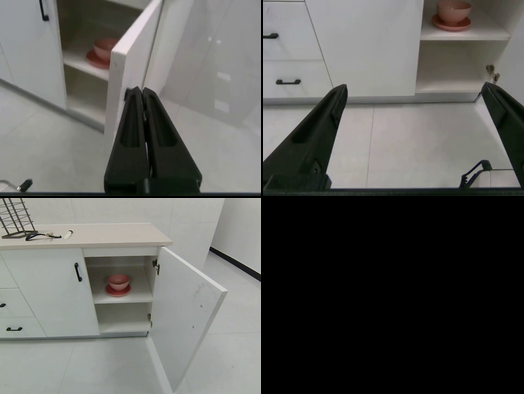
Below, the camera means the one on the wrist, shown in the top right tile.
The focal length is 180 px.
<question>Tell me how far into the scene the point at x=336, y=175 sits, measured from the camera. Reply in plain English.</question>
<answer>I'd estimate 29.0 inches.</answer>
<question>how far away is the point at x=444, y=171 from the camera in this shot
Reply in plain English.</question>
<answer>28.8 inches.</answer>
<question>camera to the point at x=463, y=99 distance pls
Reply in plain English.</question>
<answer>Roughly 39.0 inches.</answer>
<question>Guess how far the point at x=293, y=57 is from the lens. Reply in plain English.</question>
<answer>I'd say 29.8 inches.</answer>
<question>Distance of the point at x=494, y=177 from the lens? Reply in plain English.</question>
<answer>Looks like 18.0 inches.</answer>
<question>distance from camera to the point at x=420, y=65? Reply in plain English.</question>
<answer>The point at x=420, y=65 sits about 40.8 inches away.</answer>
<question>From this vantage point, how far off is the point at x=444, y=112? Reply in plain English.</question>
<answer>About 37.0 inches from the camera.</answer>
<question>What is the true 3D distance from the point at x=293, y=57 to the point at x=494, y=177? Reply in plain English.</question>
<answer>The distance is about 32.4 inches.</answer>
